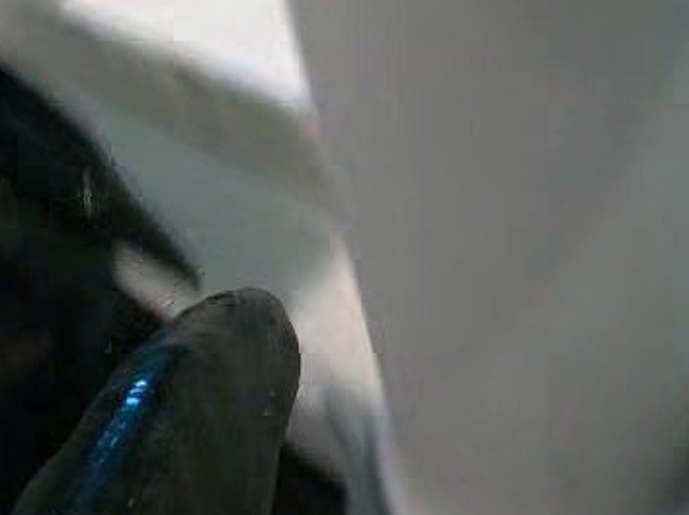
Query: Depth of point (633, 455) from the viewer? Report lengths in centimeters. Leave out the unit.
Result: 8
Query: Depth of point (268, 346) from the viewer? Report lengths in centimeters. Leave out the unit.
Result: 9
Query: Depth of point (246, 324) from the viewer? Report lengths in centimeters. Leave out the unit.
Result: 9
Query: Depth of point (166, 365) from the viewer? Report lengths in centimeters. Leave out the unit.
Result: 7
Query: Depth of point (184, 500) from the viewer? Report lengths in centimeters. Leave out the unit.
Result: 7
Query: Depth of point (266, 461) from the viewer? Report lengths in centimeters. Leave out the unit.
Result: 9
